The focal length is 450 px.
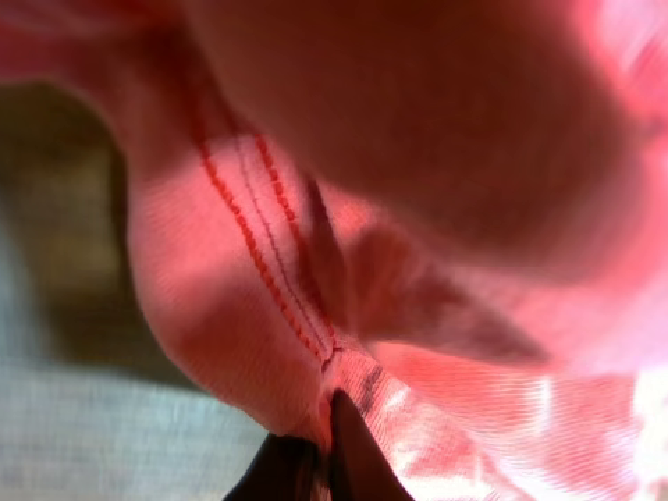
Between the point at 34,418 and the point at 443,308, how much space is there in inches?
3.14

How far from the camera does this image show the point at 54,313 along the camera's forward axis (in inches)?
2.61

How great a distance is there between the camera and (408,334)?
100 mm

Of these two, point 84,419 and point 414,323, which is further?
point 414,323

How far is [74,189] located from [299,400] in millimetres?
52

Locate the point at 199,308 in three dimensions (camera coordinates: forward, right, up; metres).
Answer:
(0.077, -0.023, -0.010)

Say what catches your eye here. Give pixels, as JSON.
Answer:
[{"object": "stitched red fabric", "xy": [295, 265]}]

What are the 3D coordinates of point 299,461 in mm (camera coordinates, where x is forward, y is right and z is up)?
(64, -5, -30)

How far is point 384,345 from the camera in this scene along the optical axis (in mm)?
100

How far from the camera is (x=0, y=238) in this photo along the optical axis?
0.059 meters

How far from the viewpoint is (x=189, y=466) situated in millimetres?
92

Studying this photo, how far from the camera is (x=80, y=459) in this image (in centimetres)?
8.2

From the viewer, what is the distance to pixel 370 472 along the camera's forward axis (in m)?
0.061

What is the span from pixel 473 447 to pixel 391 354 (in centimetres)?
4.6

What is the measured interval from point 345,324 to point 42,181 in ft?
0.201

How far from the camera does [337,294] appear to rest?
94mm

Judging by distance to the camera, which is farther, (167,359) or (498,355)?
(498,355)

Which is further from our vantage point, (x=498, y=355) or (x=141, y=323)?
(x=498, y=355)
